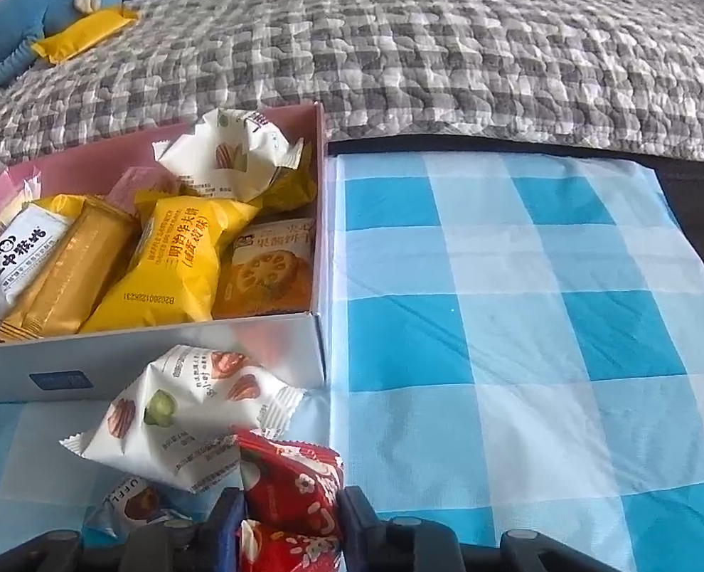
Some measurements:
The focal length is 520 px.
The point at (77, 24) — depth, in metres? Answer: 0.533 m
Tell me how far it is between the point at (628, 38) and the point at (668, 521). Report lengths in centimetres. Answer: 38.9 cm
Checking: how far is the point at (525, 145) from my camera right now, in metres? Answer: 0.379 m
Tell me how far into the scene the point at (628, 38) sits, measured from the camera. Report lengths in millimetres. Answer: 378 mm
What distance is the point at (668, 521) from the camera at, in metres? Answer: 0.169 m
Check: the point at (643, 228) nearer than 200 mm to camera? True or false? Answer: false
